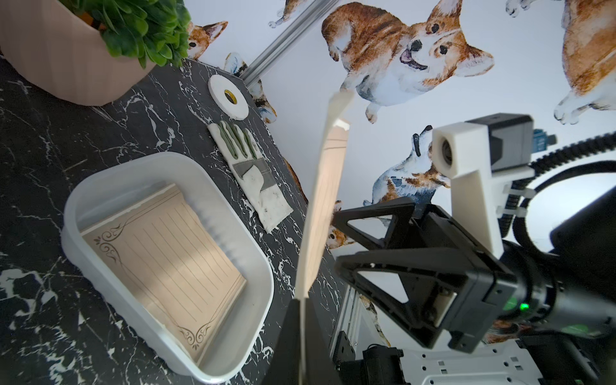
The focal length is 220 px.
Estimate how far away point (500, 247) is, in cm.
15.0
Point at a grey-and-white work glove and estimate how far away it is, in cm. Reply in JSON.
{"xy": [234, 139], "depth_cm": 50.5}
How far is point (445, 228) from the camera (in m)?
0.168
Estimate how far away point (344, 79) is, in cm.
63.5
